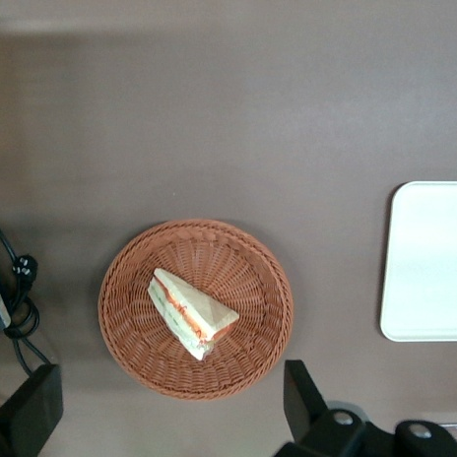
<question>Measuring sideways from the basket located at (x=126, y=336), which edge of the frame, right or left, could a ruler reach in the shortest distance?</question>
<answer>left</answer>
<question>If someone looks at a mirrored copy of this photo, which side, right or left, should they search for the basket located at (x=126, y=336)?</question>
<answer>right</answer>
